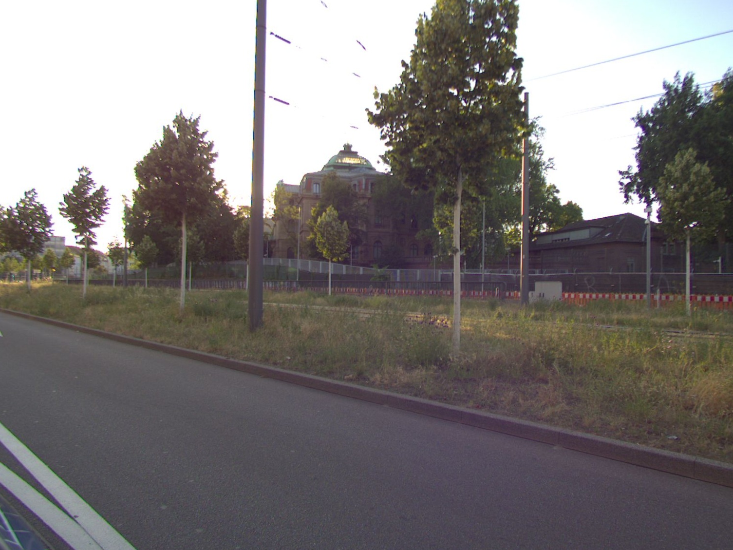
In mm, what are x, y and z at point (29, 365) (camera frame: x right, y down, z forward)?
(-5741, 1503, 8550)

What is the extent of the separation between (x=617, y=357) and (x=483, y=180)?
3404mm

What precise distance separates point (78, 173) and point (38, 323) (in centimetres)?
807

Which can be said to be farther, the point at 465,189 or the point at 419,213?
the point at 419,213

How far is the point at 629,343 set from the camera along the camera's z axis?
8272 millimetres

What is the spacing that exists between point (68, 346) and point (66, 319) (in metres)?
5.50

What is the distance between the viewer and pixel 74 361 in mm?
8828

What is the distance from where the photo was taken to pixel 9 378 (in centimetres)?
742

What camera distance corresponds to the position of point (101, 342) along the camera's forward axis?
11.4m

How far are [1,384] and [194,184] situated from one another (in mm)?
7984

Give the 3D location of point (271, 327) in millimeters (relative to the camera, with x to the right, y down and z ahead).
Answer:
(-2232, 1201, 11588)

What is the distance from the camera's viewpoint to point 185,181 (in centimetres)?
1474

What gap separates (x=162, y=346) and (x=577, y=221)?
7767 centimetres

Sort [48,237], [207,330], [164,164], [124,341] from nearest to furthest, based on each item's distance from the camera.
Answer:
[124,341]
[207,330]
[164,164]
[48,237]

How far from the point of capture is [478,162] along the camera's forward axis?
22.9ft

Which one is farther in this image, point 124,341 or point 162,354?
point 124,341

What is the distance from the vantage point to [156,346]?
979cm

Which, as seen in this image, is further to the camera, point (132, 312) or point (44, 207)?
point (44, 207)

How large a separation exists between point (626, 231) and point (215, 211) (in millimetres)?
56643

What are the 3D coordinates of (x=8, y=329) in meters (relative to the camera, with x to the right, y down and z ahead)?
(-10.35, 1.53, 14.46)

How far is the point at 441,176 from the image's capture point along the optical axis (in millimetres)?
8450

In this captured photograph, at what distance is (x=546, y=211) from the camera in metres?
74.6

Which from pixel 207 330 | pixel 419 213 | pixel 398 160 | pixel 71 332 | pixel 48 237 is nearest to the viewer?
pixel 398 160
